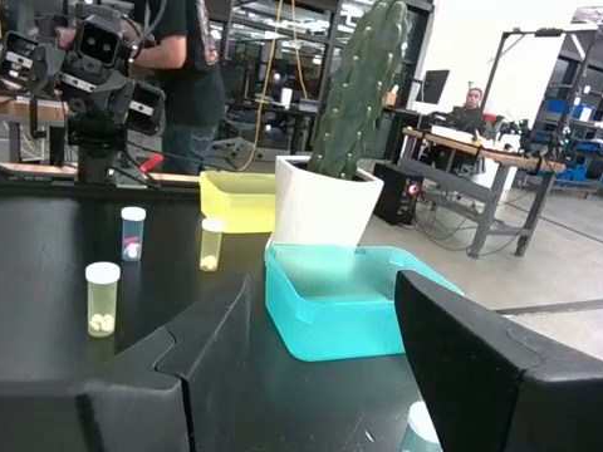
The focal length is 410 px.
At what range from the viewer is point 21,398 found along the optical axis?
0.034 m

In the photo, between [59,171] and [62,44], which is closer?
[62,44]

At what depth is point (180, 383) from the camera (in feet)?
0.185

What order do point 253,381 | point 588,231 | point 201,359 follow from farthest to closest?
point 588,231 → point 253,381 → point 201,359

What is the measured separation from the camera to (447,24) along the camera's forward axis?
4.614 m

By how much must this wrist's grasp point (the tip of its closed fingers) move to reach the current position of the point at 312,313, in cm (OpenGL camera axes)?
(0.1, -5.6, -23.8)

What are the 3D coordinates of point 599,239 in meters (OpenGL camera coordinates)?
(3.030, -0.134, -4.190)

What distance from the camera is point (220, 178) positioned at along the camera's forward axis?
690mm

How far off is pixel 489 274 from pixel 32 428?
3.119 metres

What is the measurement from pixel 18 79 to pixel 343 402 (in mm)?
493

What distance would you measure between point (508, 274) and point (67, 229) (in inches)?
117.50

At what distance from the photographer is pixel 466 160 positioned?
363.2 cm

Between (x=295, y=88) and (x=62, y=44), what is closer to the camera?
(x=62, y=44)

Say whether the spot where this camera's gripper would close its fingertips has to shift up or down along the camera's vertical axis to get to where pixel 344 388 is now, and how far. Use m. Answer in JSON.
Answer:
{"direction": "down", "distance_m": 0.120}

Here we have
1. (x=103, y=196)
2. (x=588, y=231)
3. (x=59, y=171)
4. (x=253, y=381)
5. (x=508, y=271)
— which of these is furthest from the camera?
(x=588, y=231)

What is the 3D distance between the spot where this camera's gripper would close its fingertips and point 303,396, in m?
0.251

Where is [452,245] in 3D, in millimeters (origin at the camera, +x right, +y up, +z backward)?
(1195, -153, -3265)

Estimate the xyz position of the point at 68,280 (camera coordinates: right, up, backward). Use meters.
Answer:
(-0.243, -0.057, -0.418)

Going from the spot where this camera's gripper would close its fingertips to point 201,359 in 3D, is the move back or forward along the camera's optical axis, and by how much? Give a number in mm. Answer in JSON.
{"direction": "back", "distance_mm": 46}

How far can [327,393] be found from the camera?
337mm

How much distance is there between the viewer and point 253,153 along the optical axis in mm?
4673

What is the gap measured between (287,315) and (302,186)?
0.553 ft

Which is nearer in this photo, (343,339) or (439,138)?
(343,339)

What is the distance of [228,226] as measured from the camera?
61.7 centimetres

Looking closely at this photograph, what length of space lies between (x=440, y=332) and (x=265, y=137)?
4.867m

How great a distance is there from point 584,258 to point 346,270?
12.735ft

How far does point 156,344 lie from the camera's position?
0.067 metres
